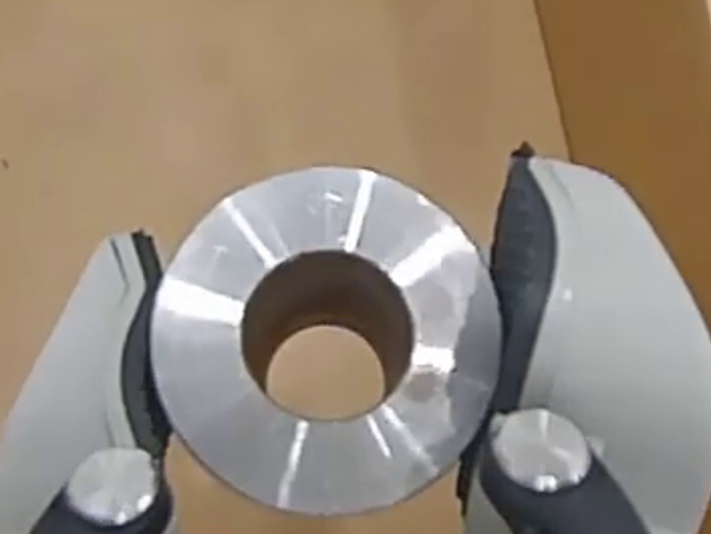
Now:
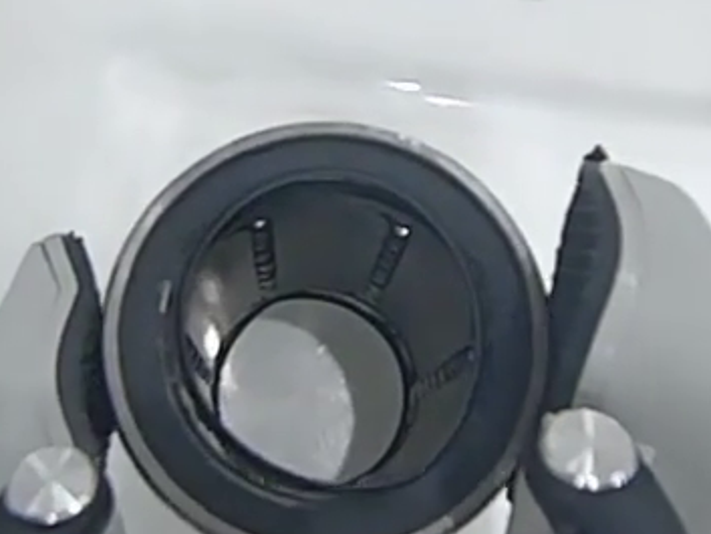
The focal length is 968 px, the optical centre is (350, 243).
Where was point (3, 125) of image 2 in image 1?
out of view
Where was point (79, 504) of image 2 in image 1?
on the gripper
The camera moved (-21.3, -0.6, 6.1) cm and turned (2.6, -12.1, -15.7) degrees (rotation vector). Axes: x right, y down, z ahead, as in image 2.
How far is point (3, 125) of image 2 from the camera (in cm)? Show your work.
Match in image 1: out of view, so can't triangulate
Depth ≈ 17.9 cm
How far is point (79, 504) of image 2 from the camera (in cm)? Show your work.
Match in image 1: it moves with the camera, so can't triangulate
Depth ≈ 8.7 cm
